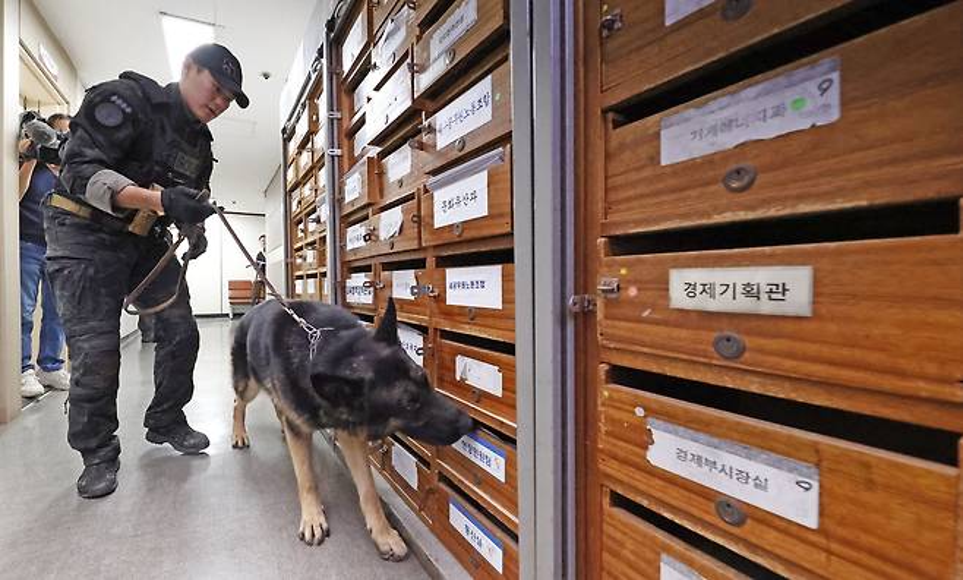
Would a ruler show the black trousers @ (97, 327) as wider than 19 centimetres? Yes
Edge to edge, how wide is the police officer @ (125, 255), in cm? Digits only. 54.0
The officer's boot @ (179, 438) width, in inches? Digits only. 4.7
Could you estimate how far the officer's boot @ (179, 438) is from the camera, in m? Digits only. 2.258
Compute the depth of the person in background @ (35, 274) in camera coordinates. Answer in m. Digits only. 3.117
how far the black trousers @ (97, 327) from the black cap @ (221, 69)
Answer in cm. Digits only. 103.3
